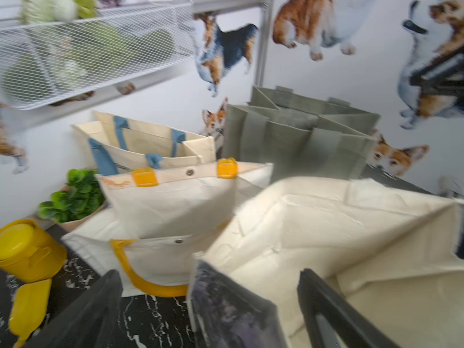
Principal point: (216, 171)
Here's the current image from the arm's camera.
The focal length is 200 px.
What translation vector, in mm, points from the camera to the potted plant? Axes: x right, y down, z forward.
(-288, 67, 412)
